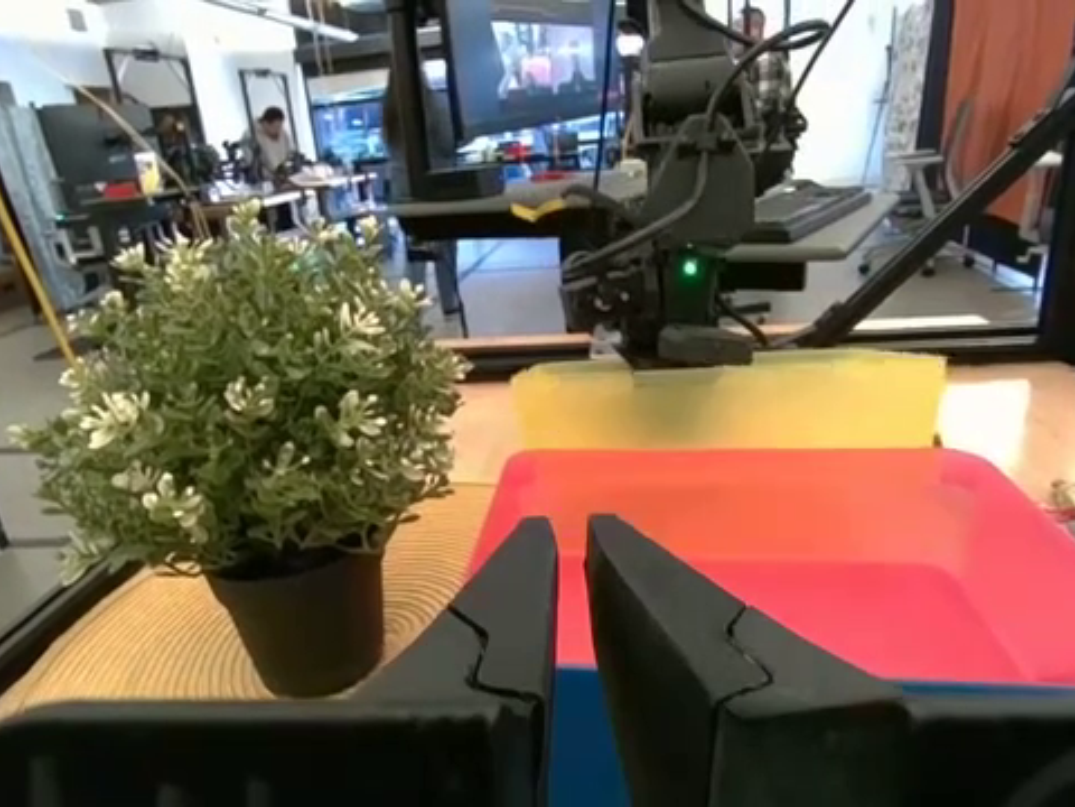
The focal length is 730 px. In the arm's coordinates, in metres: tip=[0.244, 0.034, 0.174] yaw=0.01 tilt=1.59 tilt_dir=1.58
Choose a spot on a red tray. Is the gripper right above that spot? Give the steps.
Red tray: pixel (885, 548)
Going straight down, the gripper lands: below the picture
Offset right in the picture ≈ 0.189 m
Offset up in the picture ≈ 0.254 m
Picture right, in the arm's axes = (cos(yaw), sin(yaw)) = (cos(0.01), sin(0.01)) = (1.000, 0.010)
Picture up, in the arm's axes = (-sin(yaw), cos(yaw)) = (-0.010, 1.000)
Move = offset right * picture right + offset up * picture up = 0.189 * (1.000, 0.010) + 0.254 * (-0.010, 1.000) = (0.186, 0.256) m
Target = tip + move = (0.244, 0.034) + (0.186, 0.256) = (0.430, 0.290) m
Distance to move = sqrt(0.186^2 + 0.256^2) = 0.316 m
Lined up (within 0.02 m)? 0.316 >= 0.02, so no
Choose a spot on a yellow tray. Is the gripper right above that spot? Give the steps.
Yellow tray: pixel (811, 400)
Going straight down, the gripper lands: below the picture
Offset right in the picture ≈ 0.171 m
Offset up in the picture ≈ 0.319 m
Picture right, in the arm's axes = (cos(yaw), sin(yaw)) = (cos(0.01), sin(0.01)) = (1.000, 0.010)
Picture up, in the arm's axes = (-sin(yaw), cos(yaw)) = (-0.010, 1.000)
Move = offset right * picture right + offset up * picture up = 0.171 * (1.000, 0.010) + 0.319 * (-0.010, 1.000) = (0.168, 0.321) m
Target = tip + move = (0.244, 0.034) + (0.168, 0.321) = (0.412, 0.355) m
Distance to move = sqrt(0.168^2 + 0.321^2) = 0.362 m
Lined up (within 0.02 m)? 0.362 >= 0.02, so no
